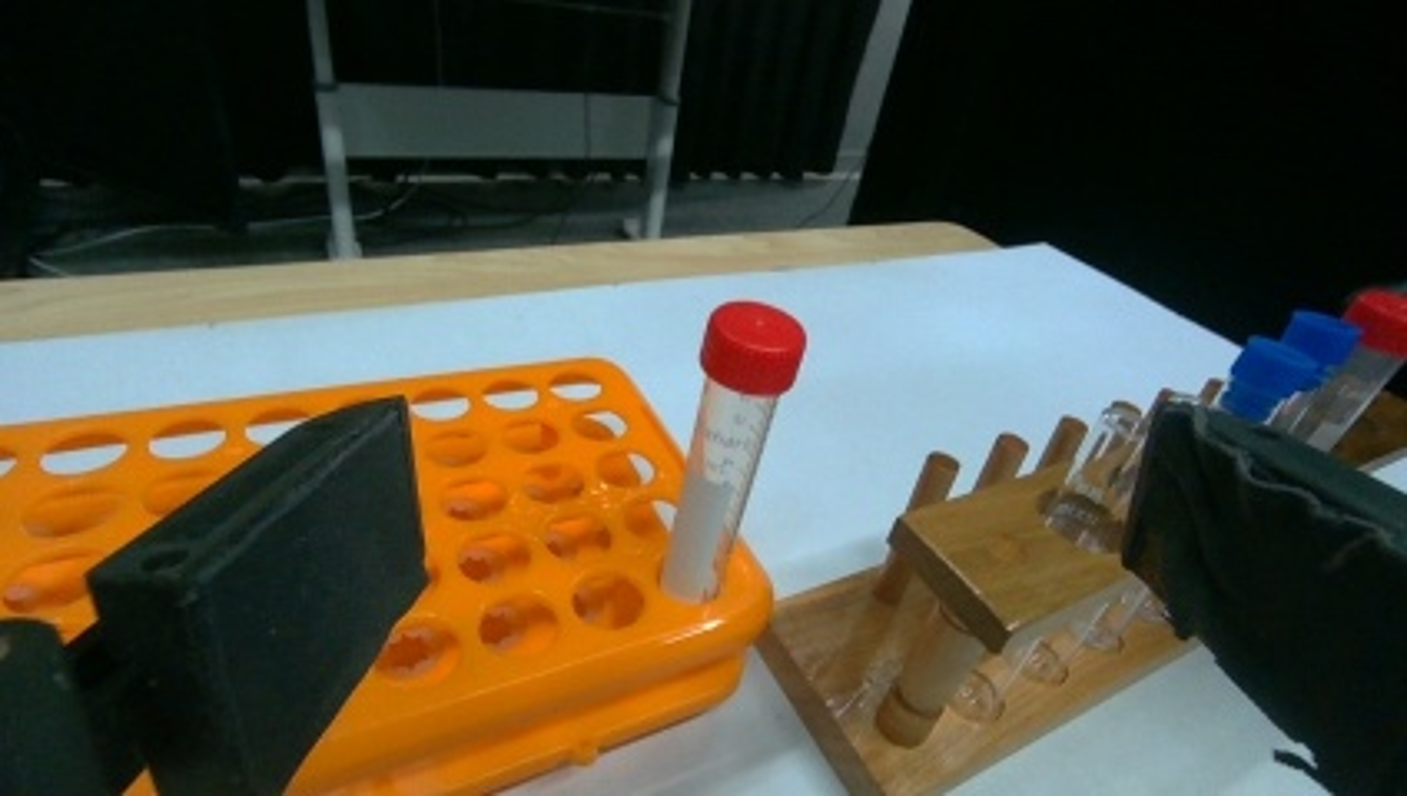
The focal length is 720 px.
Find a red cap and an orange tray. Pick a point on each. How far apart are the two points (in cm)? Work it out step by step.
Red cap: at (754, 339), depth: about 14.3 cm
Orange tray: at (545, 658), depth: about 16.1 cm
Offset in the image plane: about 8.3 cm
Depth offset = 16.1 - 14.3 = 1.8 cm
Total distance = sqrt(offset in the image plane^2 + depth offset^2) = sqrt(8.3^2 + 1.8^2) = 8.5 cm
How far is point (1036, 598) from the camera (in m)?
0.15
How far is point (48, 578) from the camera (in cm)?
15.8
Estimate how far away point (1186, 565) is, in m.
0.07
